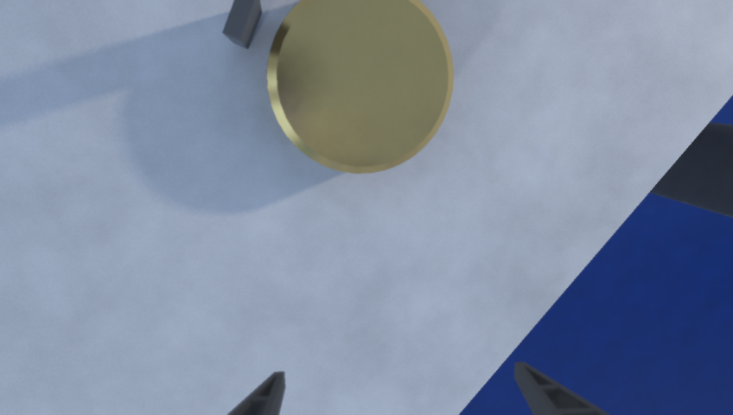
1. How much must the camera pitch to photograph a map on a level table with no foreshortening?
18°
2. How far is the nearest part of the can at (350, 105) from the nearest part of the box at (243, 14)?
10 mm
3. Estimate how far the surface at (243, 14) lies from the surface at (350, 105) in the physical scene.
60 mm
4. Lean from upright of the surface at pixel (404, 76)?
90°
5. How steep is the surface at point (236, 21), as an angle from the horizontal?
0°
